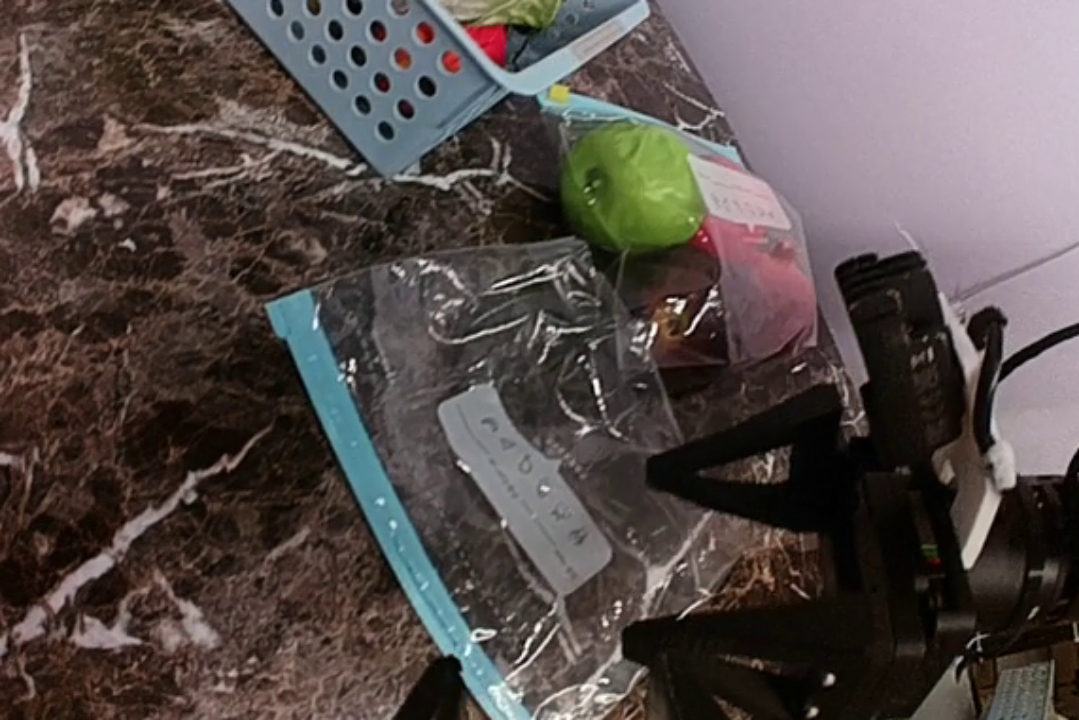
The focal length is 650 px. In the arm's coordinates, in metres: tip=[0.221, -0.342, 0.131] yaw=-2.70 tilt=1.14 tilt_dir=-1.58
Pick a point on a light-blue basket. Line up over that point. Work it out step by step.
Light-blue basket: at (393, 70)
Spot straight below the gripper: (282, 670)
Error right in the image ≈ -0.018 m (measured parallel to the ground, though from here the point appears right of the landing spot)
Error up in the image ≈ 0.206 m
Image right, in the arm's axes = (cos(yaw), sin(yaw)) = (cos(-2.70), sin(-2.70)) = (-0.904, -0.427)
Image up, in the arm's axes = (-sin(yaw), cos(yaw)) = (0.427, -0.904)
Move = error right × image right + error up × image up = -0.018 × (-0.904, -0.427) + 0.206 × (0.427, -0.904) = (0.104, -0.179) m
New position = tip + move = (0.221, -0.342) + (0.104, -0.179) = (0.325, -0.521) m
Length of the move = √(0.104² + (-0.179)²) = 0.207 m
Lined up before the move (within 0.02 m)? 0.207 ≥ 0.02, so no
